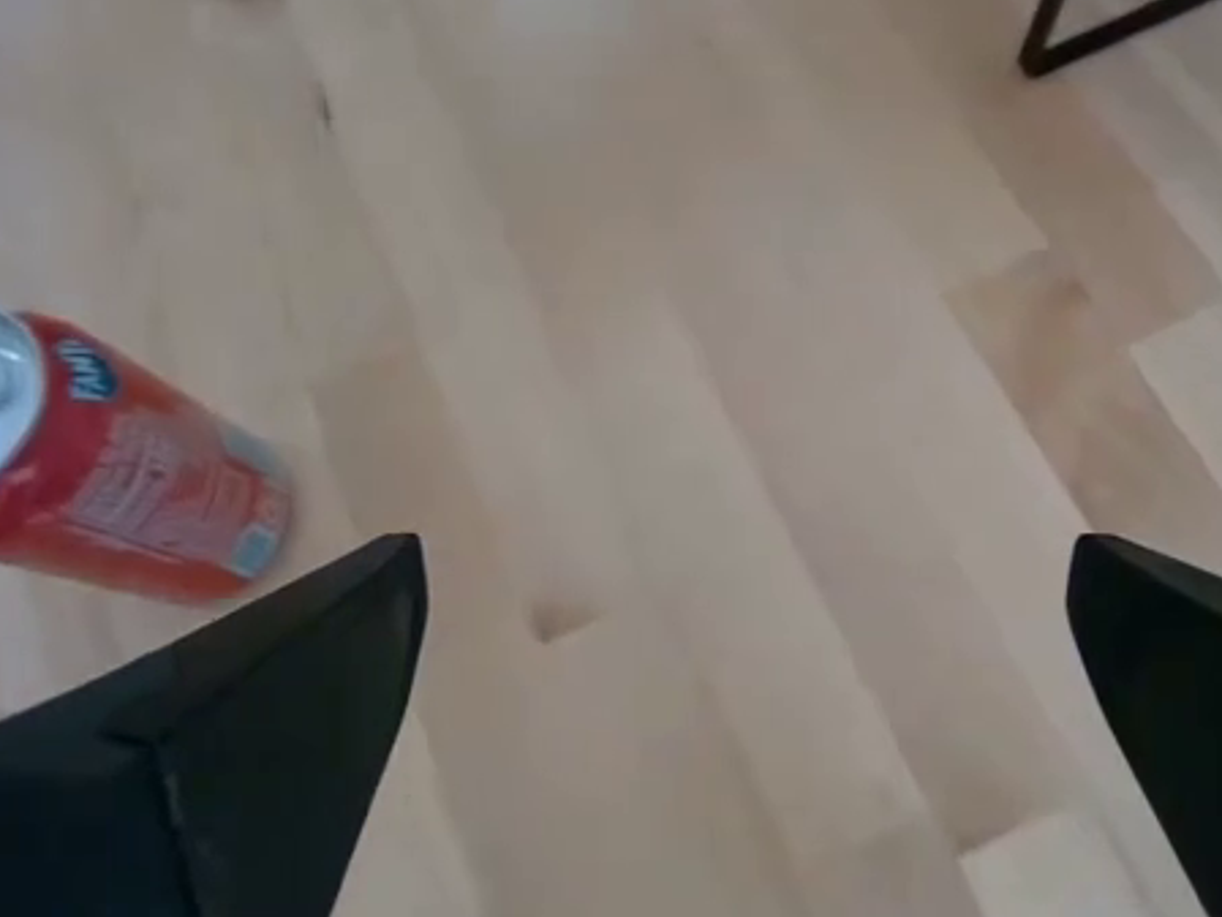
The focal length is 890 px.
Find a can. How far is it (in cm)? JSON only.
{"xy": [34, 458], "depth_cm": 21.4}
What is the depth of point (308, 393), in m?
0.344
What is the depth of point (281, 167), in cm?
38.0
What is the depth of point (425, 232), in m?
0.363
